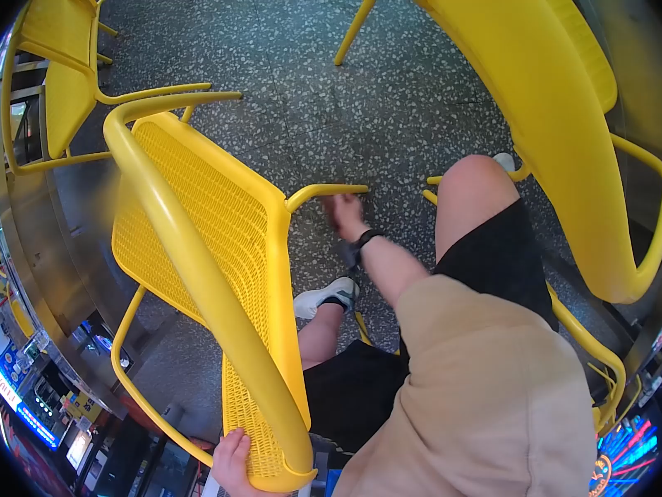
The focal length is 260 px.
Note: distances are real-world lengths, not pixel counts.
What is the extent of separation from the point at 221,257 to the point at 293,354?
293 mm

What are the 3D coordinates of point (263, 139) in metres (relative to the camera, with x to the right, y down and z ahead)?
(-0.218, -0.345, 0.739)

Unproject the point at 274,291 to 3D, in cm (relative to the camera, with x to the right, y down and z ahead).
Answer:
(-7.7, 5.9, 33.7)

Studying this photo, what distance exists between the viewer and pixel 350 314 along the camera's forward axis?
1.014 m

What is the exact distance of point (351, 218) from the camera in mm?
586

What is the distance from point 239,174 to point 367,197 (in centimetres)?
48.1

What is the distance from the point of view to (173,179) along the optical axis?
0.405m

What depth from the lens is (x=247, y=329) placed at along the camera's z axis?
0.444 feet

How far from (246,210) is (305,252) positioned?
1.603 ft

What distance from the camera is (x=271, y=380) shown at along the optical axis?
5.48 inches

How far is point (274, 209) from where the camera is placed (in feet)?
1.336

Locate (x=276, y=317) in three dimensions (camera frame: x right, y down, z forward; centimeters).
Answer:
(-6.7, 8.6, 30.4)

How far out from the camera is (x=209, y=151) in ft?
1.243

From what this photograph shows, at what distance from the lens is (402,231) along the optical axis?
83.4 cm

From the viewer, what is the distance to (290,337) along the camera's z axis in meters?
0.278
